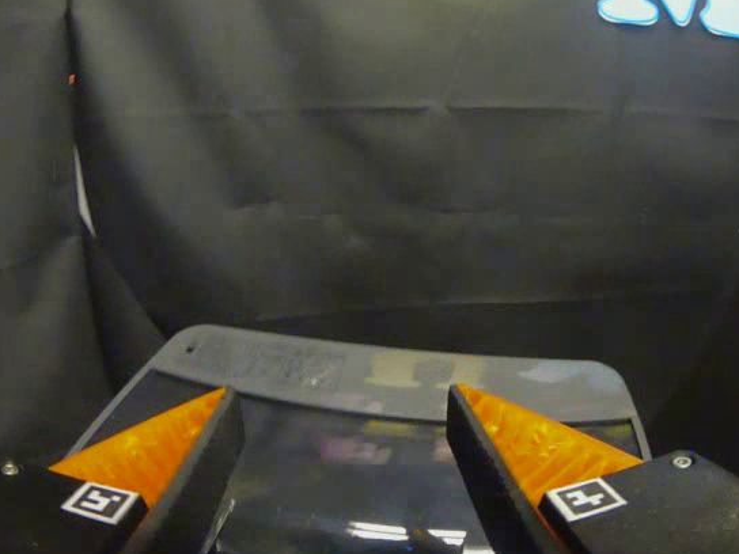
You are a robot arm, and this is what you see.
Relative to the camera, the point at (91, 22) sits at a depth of 0.46 meters.
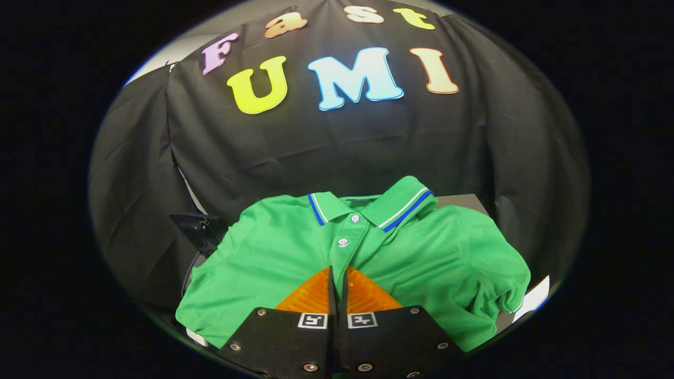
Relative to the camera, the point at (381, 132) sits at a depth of 0.68 meters.
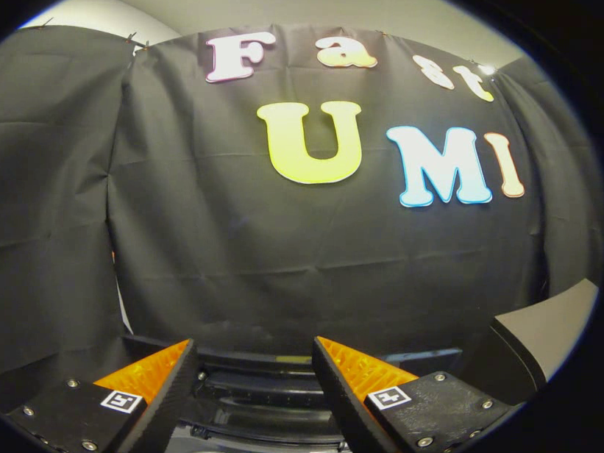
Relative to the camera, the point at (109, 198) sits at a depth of 0.52 meters.
